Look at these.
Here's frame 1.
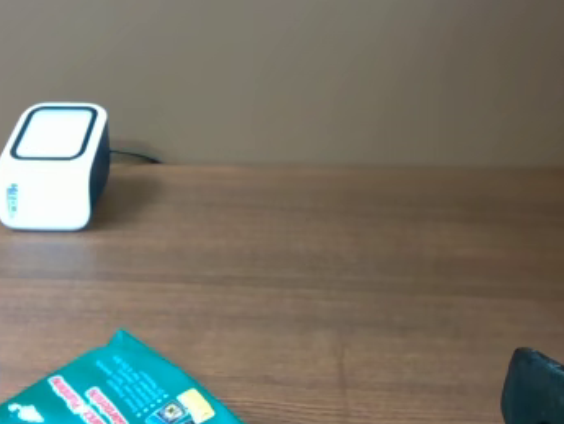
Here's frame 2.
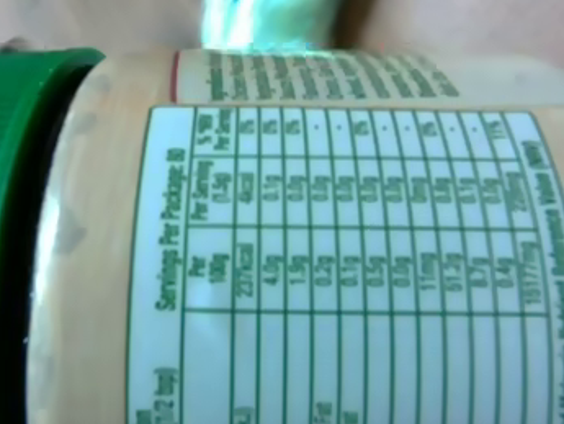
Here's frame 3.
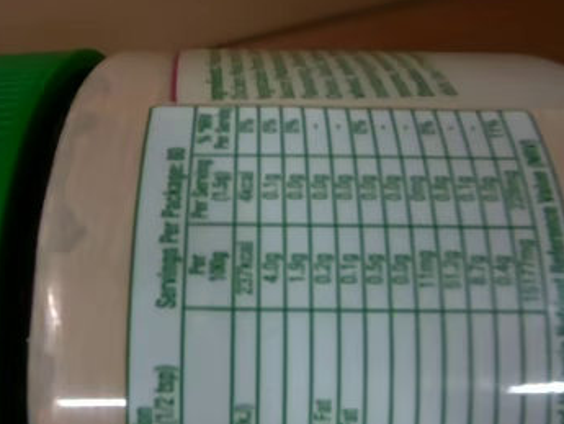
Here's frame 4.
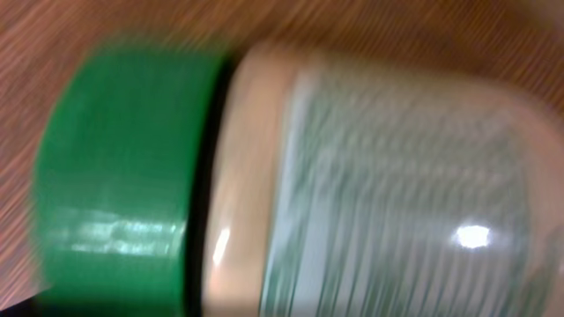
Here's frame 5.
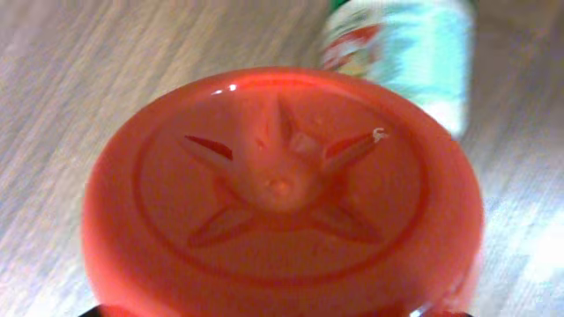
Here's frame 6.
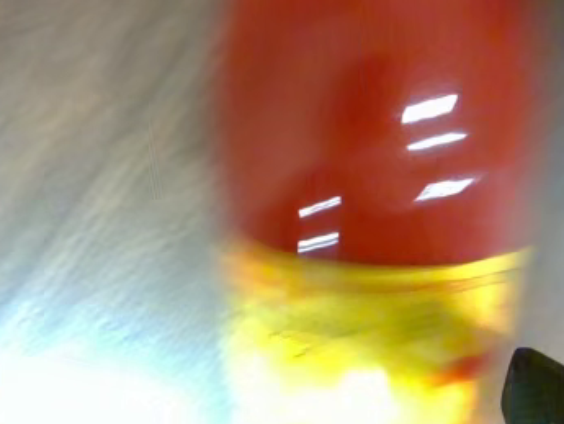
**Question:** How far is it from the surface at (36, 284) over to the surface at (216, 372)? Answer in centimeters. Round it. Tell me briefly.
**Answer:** 6 centimetres

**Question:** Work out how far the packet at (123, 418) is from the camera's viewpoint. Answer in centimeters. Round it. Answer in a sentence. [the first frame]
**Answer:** The camera is 28 centimetres from the packet at (123, 418).

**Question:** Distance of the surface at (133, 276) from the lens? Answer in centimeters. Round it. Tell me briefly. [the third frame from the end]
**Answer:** About 7 centimetres from the camera.

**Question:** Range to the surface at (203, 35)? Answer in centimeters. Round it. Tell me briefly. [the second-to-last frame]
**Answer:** About 20 centimetres from the camera.

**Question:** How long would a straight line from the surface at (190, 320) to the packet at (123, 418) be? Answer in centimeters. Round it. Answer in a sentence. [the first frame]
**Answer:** The distance is about 11 centimetres.

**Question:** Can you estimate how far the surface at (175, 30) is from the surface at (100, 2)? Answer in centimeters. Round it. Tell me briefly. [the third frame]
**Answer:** Best guess: 4 centimetres.

